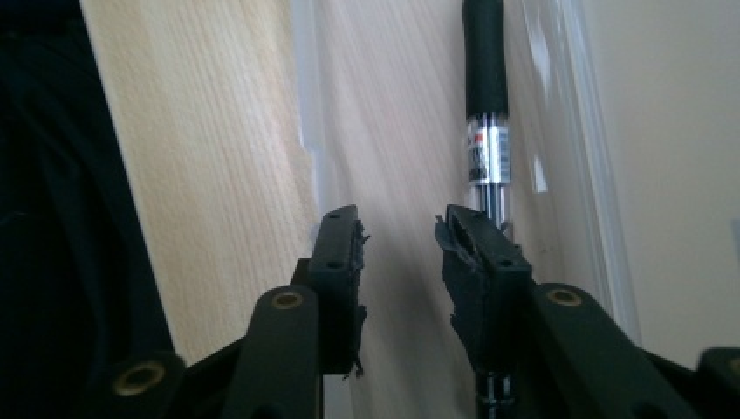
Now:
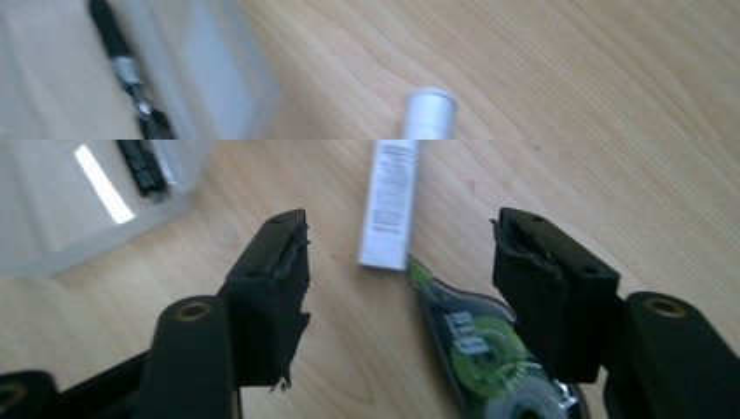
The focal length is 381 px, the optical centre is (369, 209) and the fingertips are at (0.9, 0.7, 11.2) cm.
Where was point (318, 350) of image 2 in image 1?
out of view
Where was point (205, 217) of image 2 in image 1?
out of view
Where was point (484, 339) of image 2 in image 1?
out of view
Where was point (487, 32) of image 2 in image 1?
out of view
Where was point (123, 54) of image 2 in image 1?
[495, 117]
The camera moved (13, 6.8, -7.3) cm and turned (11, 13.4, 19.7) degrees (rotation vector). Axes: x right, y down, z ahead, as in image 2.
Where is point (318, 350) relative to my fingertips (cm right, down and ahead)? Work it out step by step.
In image 1: out of view, so can't triangulate
Estimated depth ≈ 16.7 cm
Right of the camera = (x - centre x) · depth / focal length = (318 - 369) · 16.7 / 381 = -2.2 cm
Down from the camera = (y - centre y) · depth / focal length = (350 - 209) · 16.7 / 381 = 6.2 cm
From the fingertips = (right, down, depth) - fingertips = (-2.2, 6.2, 16.7) - (0.9, 0.7, 11.2) = (-3.1, 5.5, 5.5) cm
Is that point where the fingertips would close? no
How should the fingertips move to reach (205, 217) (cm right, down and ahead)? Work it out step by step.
In image 1: out of view, so can't triangulate
Estimated depth ≈ 18.0 cm
Right of the camera = (x - centre x) · depth / focal length = (205 - 369) · 18.0 / 381 = -7.7 cm
Down from the camera = (y - centre y) · depth / focal length = (217 - 209) · 18.0 / 381 = 0.4 cm
From the fingertips = (right, down, depth) - fingertips = (-7.7, 0.4, 18.0) - (0.9, 0.7, 11.2) = (-8.6, -0.3, 6.8) cm
Is that point where the fingertips would close? no
